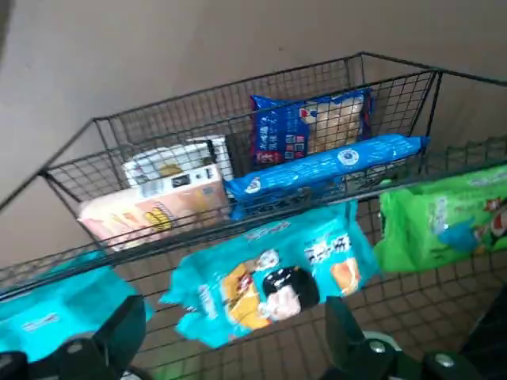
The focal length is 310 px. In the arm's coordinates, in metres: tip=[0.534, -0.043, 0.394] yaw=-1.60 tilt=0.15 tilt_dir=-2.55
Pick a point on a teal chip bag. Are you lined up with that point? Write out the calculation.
Teal chip bag: pixel (240, 285)
Going straight down, the gripper lands at: (237, 298)
Error right in the image ≈ 0.001 m
Error up in the image ≈ 0.008 m
Image right, in the arm's axes = (cos(yaw), sin(yaw)) = (cos(-1.60), sin(-1.60)) = (-0.029, -1.000)
Image up, in the arm's axes = (-sin(yaw), cos(yaw)) = (1.000, -0.029)
Move = error right × image right + error up × image up = 0.001 × (-0.029, -1.000) + 0.008 × (1.000, -0.029) = (0.008, -0.001) m
New position = tip + move = (0.534, -0.043) + (0.008, -0.001) = (0.542, -0.044) m
Distance to move = √(0.008² + (-0.001)²) = 0.008 m
Lined up (within 0.02 m)? 0.008 < 0.02, so yes
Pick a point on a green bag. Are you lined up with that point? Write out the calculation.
Green bag: pixel (446, 221)
Going straight down, the gripper lands at: (237, 298)
Error right in the image ≈ 0.104 m
Error up in the image ≈ 0.039 m
Image right, in the arm's axes = (cos(yaw), sin(yaw)) = (cos(-1.60), sin(-1.60)) = (-0.029, -1.000)
Image up, in the arm's axes = (-sin(yaw), cos(yaw)) = (1.000, -0.029)
Move = error right × image right + error up × image up = 0.104 × (-0.029, -1.000) + 0.039 × (1.000, -0.029) = (0.036, -0.105) m
New position = tip + move = (0.534, -0.043) + (0.036, -0.105) = (0.570, -0.148) m
Distance to move = √(0.036² + (-0.105)²) = 0.111 m
Lined up (within 0.02 m)? 0.111 ≥ 0.02, so no
